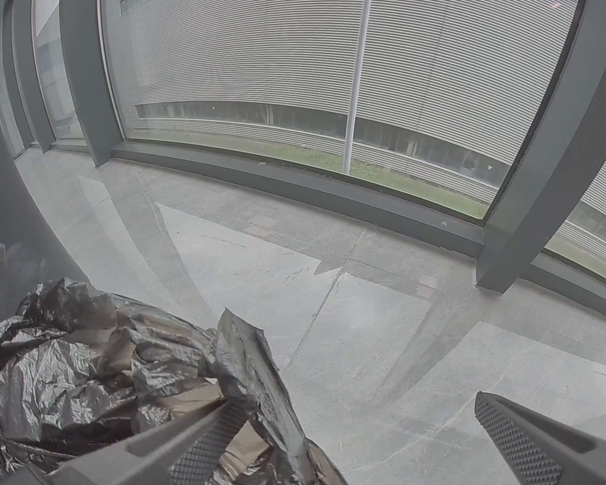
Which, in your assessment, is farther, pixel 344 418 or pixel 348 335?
pixel 348 335

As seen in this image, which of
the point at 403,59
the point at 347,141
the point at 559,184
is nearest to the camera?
the point at 559,184

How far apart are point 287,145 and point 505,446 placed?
0.674m

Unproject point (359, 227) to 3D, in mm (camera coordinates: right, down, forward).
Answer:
(125, -35, 531)

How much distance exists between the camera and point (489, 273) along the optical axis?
0.363 m

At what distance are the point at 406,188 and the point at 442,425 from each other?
19.14 inches

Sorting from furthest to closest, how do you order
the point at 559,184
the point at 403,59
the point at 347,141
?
the point at 347,141, the point at 403,59, the point at 559,184

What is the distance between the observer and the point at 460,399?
0.246 metres

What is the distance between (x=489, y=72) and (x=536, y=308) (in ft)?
1.553

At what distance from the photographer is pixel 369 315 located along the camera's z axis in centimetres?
36.5

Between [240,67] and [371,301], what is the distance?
0.627 m

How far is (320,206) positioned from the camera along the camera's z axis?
58.2 cm

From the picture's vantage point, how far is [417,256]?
458 mm

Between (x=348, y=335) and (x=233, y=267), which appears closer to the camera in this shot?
(x=348, y=335)

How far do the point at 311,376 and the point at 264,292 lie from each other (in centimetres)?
16.5

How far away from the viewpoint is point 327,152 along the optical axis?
0.586 m

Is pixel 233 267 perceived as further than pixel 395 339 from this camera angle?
Yes

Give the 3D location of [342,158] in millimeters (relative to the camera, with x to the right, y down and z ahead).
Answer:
(91, -205, 574)

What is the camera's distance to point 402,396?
0.871ft

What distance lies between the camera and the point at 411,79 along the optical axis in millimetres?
394

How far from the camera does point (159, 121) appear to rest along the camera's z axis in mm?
807

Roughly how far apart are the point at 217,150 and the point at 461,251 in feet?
2.438

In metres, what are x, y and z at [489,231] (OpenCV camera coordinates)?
(0.383, -0.034, 0.410)
